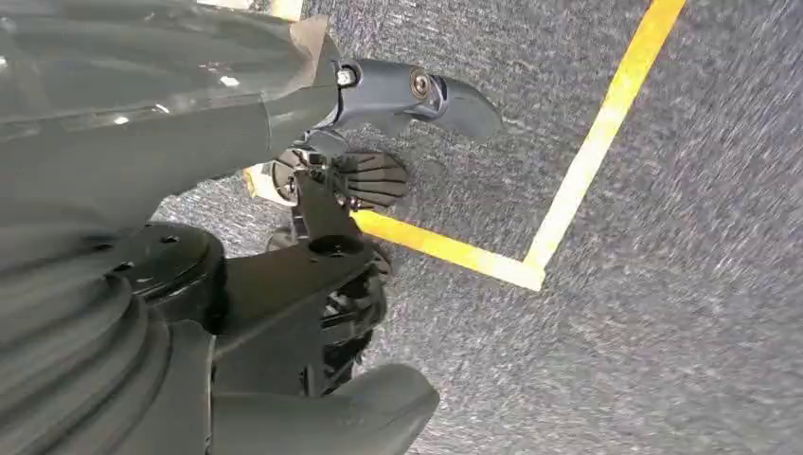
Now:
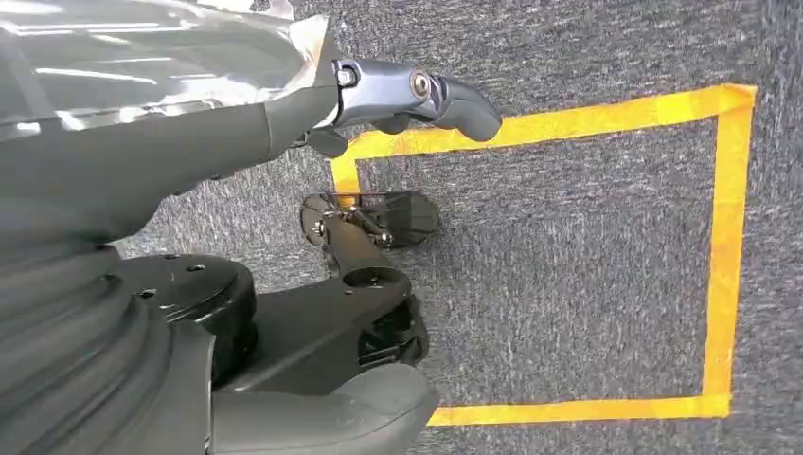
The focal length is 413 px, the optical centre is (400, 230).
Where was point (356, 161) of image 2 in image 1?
hidden
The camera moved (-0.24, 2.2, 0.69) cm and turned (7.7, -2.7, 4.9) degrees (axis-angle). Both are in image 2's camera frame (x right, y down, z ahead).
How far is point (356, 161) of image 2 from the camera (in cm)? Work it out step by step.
Match in image 1: hidden, so can't triangulate
Estimated depth ≈ 56.1 cm
